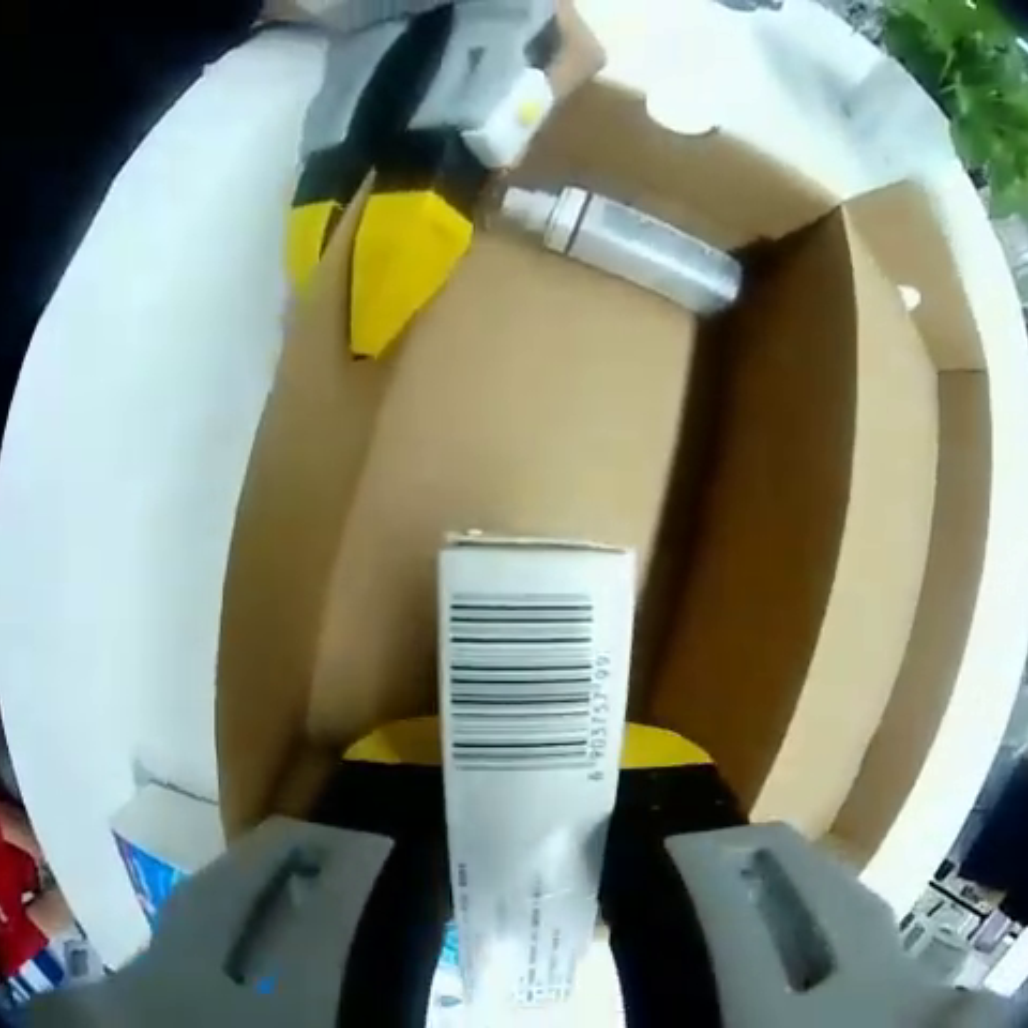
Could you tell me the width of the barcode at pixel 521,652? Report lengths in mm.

21mm

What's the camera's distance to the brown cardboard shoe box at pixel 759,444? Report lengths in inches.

6.0in

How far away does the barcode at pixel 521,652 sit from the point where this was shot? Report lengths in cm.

6.1cm

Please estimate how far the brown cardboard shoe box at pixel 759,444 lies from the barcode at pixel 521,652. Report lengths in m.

0.140m

